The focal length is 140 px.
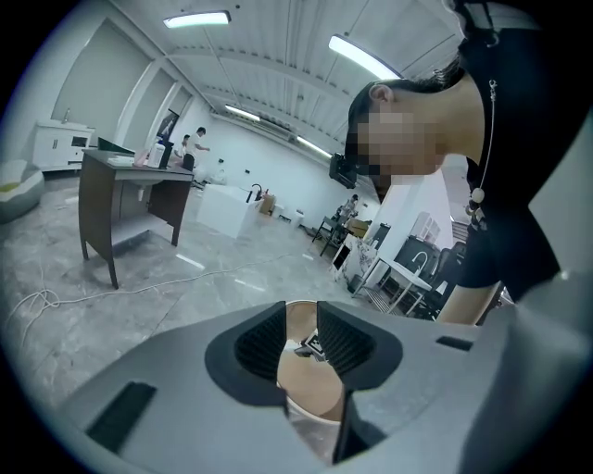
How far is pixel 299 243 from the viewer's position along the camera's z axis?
10.494 feet

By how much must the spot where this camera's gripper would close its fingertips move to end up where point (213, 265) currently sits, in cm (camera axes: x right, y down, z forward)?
(-81.5, 24.3, 109.5)

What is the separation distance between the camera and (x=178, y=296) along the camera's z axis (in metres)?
0.728

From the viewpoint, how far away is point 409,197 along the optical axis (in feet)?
6.124

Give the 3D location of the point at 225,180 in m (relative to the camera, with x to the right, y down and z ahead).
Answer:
(-2.439, -1.817, 4.252)

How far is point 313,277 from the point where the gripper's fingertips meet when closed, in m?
1.944

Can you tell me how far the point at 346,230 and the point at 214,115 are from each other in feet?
17.547

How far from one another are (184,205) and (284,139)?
13.263ft

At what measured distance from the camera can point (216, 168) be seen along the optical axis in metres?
4.159

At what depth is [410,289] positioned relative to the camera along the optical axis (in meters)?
1.314

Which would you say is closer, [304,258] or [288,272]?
[288,272]

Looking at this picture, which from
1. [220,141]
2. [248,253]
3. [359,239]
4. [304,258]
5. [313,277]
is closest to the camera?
[248,253]

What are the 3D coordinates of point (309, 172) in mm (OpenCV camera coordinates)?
(418, -2122, 4529)

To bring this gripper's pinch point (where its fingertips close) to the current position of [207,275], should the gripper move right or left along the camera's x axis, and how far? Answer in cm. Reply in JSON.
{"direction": "left", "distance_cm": 78.6}

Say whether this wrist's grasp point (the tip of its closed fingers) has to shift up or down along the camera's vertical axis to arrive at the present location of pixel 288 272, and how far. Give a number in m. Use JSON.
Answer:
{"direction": "down", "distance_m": 0.444}

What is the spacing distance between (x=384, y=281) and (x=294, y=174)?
13.394ft

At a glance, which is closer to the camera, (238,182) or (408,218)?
(408,218)

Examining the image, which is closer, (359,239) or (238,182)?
(359,239)

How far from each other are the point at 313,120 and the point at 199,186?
360.6 centimetres

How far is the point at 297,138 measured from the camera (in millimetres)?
3438

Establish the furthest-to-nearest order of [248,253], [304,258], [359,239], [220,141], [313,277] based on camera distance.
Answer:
[220,141] > [304,258] > [359,239] > [313,277] > [248,253]

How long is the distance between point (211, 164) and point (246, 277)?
184.62 inches

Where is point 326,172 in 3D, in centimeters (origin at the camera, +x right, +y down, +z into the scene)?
(100.4, -215.7, 456.5)

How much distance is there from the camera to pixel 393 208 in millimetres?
2648

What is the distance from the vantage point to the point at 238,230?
1880mm

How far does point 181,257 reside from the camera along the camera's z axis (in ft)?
3.422

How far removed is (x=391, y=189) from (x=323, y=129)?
85.73 inches
